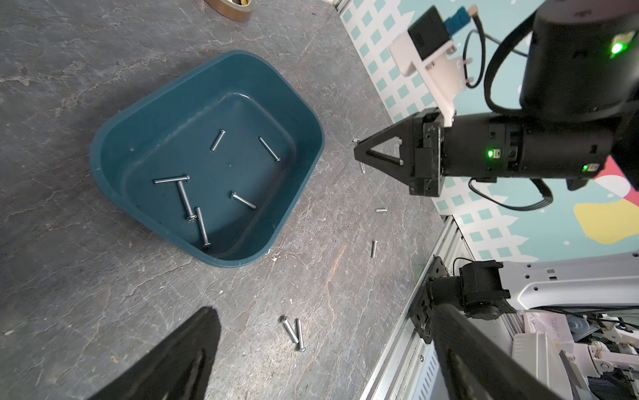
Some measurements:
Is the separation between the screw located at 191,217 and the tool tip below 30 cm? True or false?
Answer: True
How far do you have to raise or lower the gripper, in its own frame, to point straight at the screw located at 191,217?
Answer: Down 4.1 cm
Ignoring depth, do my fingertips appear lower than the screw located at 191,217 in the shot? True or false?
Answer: True
